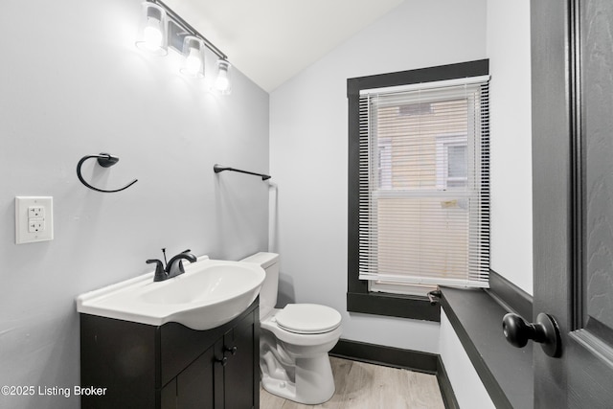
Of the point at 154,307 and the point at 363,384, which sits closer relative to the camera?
the point at 154,307

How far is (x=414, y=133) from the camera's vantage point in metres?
1.94

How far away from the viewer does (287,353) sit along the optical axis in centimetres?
176

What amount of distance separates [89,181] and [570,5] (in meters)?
1.34

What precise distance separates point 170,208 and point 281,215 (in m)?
1.04

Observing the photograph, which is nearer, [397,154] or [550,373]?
[550,373]

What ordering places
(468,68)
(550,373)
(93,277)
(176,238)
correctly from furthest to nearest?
1. (468,68)
2. (176,238)
3. (93,277)
4. (550,373)

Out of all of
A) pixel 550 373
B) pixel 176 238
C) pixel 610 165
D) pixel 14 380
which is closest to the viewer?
pixel 610 165

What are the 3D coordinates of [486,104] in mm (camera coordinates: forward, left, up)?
(1747, -1144, 635)

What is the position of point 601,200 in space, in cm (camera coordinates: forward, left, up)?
(37, -40, 1)

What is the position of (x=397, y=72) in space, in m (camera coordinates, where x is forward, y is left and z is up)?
(1.95, -0.64, 0.94)

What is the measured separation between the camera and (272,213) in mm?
2301

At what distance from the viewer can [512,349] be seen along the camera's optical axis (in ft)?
3.46

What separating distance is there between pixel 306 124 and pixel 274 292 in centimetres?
131

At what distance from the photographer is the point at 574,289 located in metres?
0.42

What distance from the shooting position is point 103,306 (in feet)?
3.00

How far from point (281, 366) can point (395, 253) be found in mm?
1098

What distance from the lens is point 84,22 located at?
0.97 m

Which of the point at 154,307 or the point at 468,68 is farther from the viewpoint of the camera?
the point at 468,68

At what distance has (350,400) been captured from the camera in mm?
1659

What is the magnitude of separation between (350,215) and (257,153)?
85 centimetres

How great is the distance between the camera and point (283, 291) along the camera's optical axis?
89.4 inches

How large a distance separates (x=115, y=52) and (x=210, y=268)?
3.30 ft
